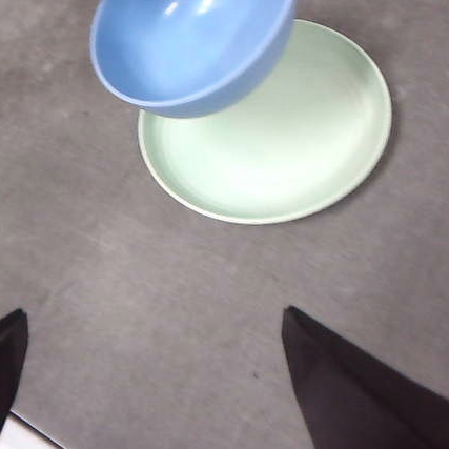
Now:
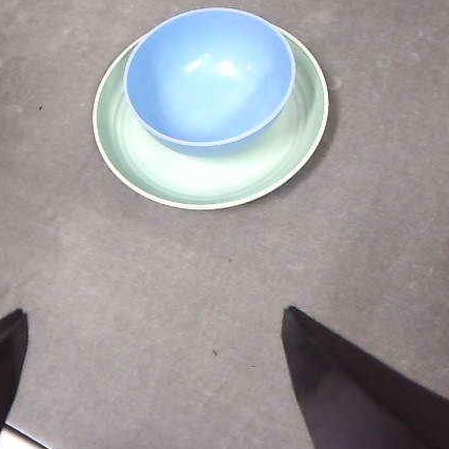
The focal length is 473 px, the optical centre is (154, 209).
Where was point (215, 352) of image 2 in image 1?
[255, 375]
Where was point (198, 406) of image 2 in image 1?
[235, 432]
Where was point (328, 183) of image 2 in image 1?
[386, 201]
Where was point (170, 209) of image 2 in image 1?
[214, 222]
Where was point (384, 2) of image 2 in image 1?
out of view
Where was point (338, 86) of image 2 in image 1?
[401, 97]
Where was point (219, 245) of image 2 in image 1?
[264, 262]
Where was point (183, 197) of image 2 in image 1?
[228, 209]
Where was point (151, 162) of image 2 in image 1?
[196, 172]
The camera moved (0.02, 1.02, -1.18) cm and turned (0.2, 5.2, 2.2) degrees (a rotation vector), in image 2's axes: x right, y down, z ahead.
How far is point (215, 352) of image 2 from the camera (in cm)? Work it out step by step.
In image 1: (255, 375)
Lens distortion: small
Without the rotation = (255, 375) rotated by (-0.2, -5.2, -2.2) degrees = (217, 371)
Disparity in y = 371 − 352 = 19 px
Pixels from centre = 371 − 209 = 162 px
Depth = (focal length × move down − pixels from centre × move ahead) ÷ disparity = (473 × 1.02 − 162 × (-1.18)) ÷ 19 = (482.46 − (-191.16)) ÷ 19 = 673.62 ÷ 19 = 35.5 cm
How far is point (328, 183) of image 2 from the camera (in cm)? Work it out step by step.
In image 1: (386, 201)
Lens distortion: small
Without the rotation = (386, 201) rotated by (-0.2, -5.2, -2.2) degrees = (334, 195)
Disparity in y = 195 − 183 = 12 px
Pixels from centre = 195 − 209 = -14 px
Depth = (focal length × move down − pixels from centre × move ahead) ÷ disparity = (473 × 1.02 − (-14) × (-1.18)) ÷ 12 = (482.46 − 16.52) ÷ 12 = 465.94 ÷ 12 = 38.8 cm
